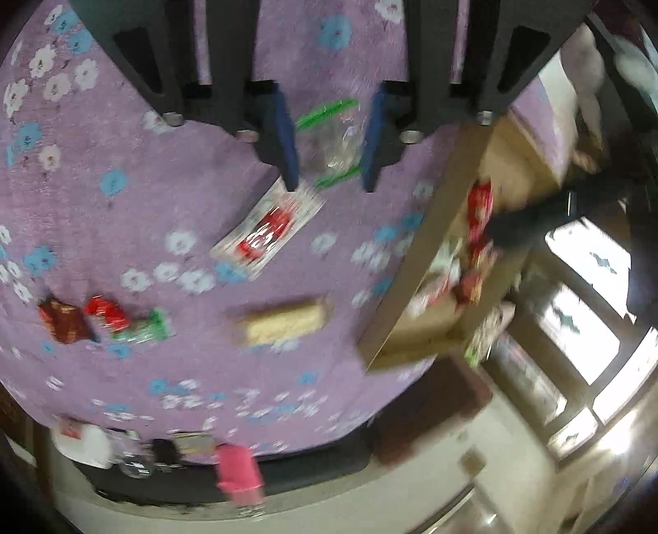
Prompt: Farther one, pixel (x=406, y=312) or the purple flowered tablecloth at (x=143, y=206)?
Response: pixel (x=406, y=312)

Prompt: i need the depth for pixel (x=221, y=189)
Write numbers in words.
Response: fourteen centimetres

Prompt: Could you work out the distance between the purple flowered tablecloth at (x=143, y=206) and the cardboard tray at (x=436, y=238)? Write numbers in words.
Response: twenty-two centimetres

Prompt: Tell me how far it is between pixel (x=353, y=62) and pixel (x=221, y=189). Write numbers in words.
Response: eleven centimetres

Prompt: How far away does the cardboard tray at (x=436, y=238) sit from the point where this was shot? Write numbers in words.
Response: twenty centimetres

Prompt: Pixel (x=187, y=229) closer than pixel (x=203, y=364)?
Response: yes

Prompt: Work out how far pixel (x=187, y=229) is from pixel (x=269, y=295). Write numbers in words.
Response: nine centimetres

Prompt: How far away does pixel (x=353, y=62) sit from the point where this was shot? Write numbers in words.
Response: twelve centimetres

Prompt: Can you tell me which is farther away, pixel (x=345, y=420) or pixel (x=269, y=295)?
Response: pixel (x=345, y=420)

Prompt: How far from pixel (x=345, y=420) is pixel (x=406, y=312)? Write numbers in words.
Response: thirty-eight centimetres

